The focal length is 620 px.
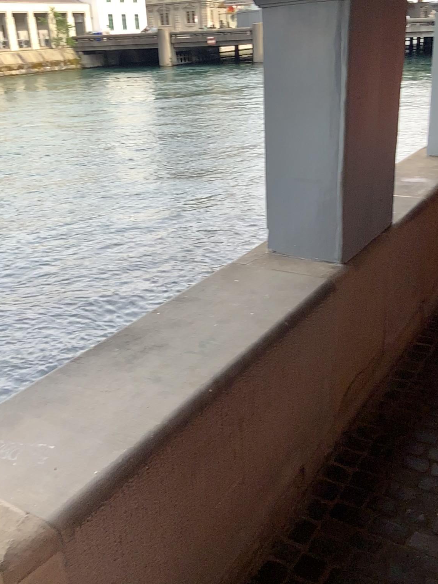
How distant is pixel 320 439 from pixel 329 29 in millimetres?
1386

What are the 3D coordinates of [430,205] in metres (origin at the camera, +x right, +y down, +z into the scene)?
(0.99, -0.41, 2.87)

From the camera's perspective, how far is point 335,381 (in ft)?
7.15

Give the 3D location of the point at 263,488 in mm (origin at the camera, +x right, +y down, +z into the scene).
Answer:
(129, 572, 1812)

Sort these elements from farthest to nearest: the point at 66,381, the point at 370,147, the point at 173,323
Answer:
the point at 370,147, the point at 173,323, the point at 66,381

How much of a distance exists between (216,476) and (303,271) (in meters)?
0.87

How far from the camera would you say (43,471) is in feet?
4.09

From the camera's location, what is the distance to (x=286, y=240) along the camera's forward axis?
93.2 inches

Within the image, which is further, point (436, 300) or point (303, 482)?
point (436, 300)

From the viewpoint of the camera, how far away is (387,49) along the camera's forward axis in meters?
2.12

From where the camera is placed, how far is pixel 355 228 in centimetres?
227

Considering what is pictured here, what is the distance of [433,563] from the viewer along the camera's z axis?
6.06 ft

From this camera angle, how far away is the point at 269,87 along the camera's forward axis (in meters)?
2.24

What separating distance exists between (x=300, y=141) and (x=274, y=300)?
634mm

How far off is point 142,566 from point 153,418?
311mm

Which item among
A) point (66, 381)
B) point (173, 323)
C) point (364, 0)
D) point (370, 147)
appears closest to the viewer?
point (66, 381)

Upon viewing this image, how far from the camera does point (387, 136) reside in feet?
7.44

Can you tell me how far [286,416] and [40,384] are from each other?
28.4 inches

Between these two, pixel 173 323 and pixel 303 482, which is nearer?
pixel 173 323

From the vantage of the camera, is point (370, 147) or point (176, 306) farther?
point (370, 147)

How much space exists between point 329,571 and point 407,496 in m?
0.44

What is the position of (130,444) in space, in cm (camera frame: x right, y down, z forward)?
(-19, 32, 131)

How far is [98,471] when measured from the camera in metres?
1.24
